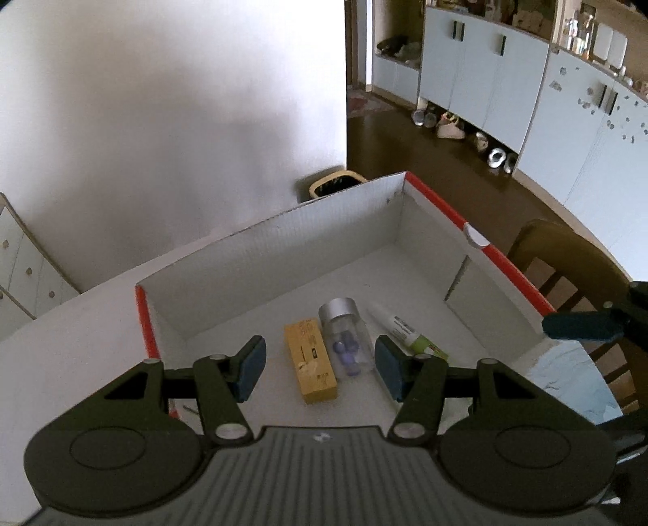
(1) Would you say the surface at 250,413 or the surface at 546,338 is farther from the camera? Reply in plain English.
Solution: Comparing how far the surface at 250,413 and the surface at 546,338 are from the camera, the farther is the surface at 250,413.
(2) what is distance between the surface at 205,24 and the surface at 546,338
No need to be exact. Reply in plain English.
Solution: The surface at 205,24 and the surface at 546,338 are 102 cm apart.
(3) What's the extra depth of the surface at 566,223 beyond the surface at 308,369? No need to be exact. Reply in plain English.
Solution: Taking the surface at 308,369 as the reference, the surface at 566,223 is farther away by 119 cm.
